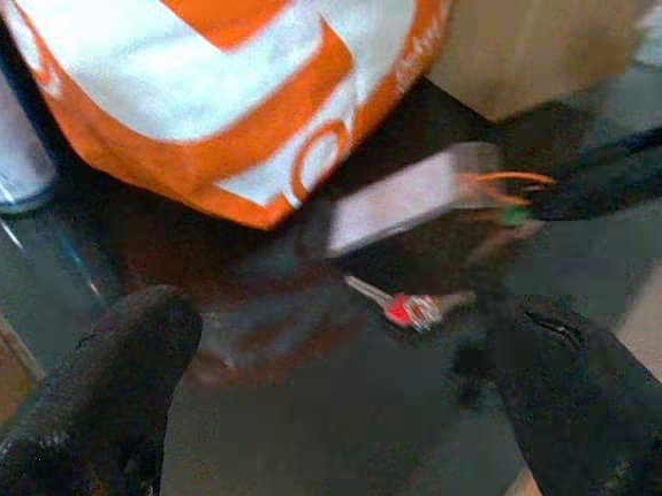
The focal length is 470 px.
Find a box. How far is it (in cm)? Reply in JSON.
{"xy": [512, 56], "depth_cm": 34.6}
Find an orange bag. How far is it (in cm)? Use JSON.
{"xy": [222, 108], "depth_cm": 23.8}
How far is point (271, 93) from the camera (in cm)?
24.7
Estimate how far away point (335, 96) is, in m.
0.28
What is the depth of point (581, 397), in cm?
7.1
